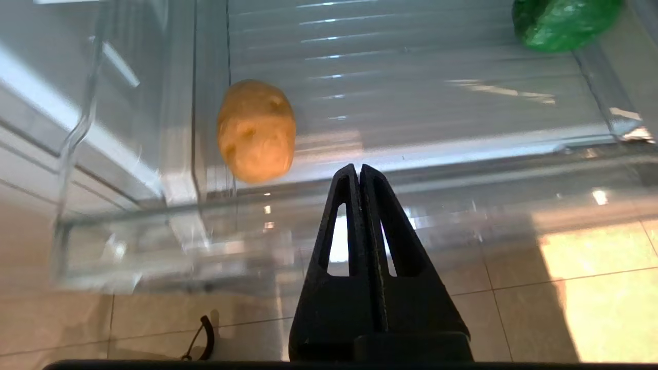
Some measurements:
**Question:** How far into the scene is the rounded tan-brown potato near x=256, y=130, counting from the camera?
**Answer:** The rounded tan-brown potato near x=256, y=130 sits about 258 mm away.

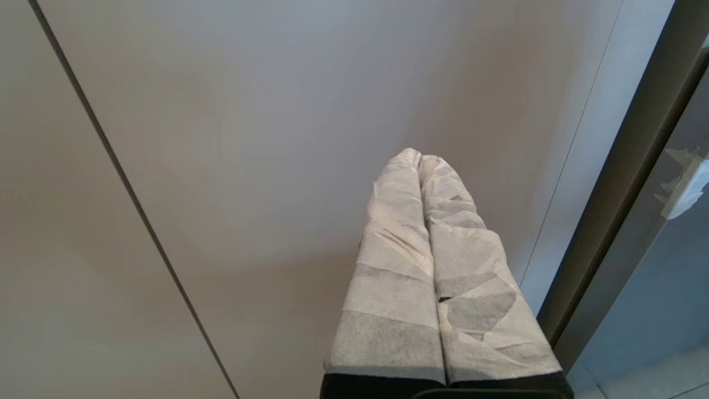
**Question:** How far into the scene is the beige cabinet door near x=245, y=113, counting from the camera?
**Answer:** The beige cabinet door near x=245, y=113 sits about 374 mm away.

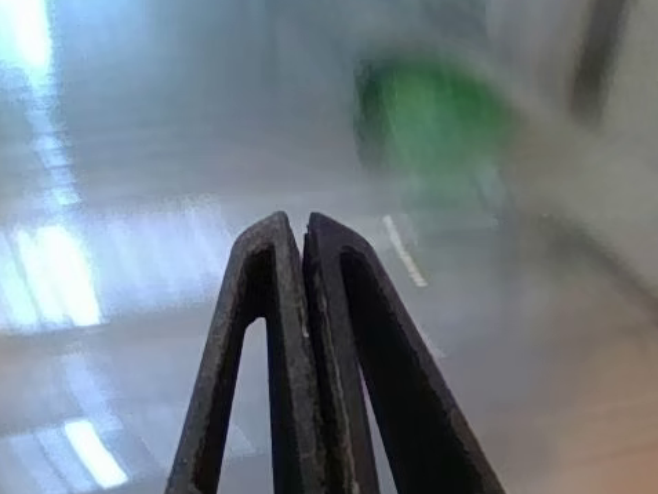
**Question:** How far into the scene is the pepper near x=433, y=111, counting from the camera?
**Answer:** The pepper near x=433, y=111 sits about 494 mm away.

